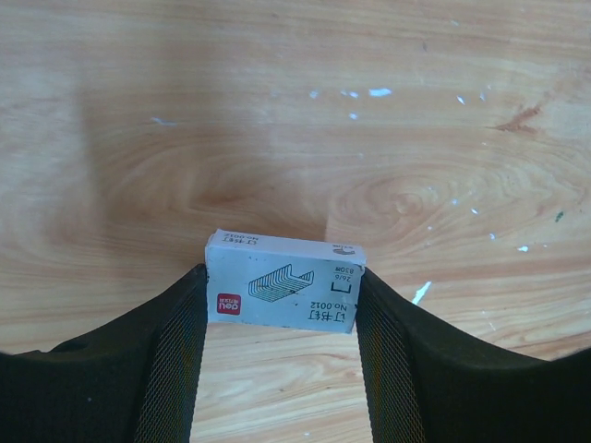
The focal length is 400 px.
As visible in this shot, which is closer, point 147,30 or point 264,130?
point 147,30

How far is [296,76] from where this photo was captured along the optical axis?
0.450 ft

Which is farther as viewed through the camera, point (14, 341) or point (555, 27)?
point (555, 27)

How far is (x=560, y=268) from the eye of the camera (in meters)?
0.230

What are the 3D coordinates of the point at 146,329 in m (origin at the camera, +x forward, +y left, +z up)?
(0.085, 0.032, -0.023)

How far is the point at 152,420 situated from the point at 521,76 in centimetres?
18.5

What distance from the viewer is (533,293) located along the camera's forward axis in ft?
0.755

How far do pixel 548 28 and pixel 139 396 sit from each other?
0.647 ft

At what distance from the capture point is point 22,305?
0.133 meters

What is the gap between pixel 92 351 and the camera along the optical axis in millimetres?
69

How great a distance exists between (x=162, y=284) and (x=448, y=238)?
0.428 ft

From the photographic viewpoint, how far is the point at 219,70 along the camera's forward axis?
5.03 inches

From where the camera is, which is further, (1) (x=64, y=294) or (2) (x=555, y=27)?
(2) (x=555, y=27)

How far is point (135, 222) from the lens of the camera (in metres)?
0.137

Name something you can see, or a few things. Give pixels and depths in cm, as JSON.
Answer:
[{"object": "pale blue staple box", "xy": [284, 292], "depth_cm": 13.5}]

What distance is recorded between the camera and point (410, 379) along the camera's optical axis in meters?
0.081

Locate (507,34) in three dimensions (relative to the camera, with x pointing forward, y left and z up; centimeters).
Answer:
(16.0, -8.4, 7.4)
